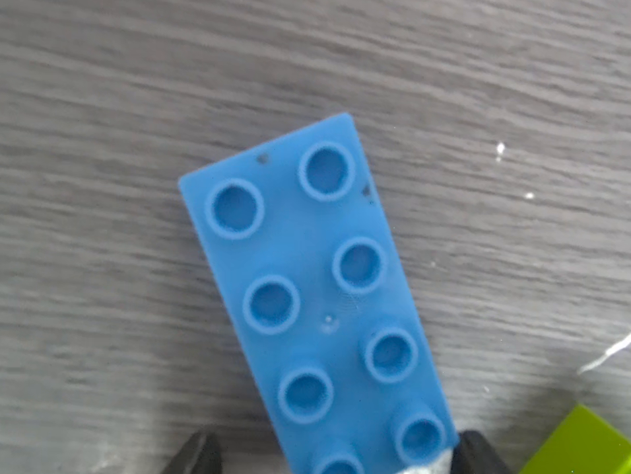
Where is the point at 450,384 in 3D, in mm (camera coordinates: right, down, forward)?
(32, 32, 104)

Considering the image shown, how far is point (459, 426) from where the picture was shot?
10.6 centimetres

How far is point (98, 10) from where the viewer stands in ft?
0.276

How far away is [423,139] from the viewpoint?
0.314 feet

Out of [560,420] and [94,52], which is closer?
[94,52]

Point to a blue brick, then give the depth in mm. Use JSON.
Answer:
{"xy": [313, 301], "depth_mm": 73}

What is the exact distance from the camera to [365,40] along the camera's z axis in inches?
3.60

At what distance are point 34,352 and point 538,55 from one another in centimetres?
12.2

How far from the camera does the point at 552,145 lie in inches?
3.92

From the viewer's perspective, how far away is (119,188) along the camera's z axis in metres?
0.088

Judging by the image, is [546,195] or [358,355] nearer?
[358,355]

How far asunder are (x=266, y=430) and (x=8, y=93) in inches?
3.20

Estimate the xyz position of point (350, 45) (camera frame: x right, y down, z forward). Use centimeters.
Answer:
(0.8, -3.8, 9.1)

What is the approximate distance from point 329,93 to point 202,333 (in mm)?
54

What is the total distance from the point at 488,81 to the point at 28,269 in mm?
102

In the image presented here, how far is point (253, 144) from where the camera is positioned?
91 millimetres

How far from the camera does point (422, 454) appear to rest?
3.08 inches
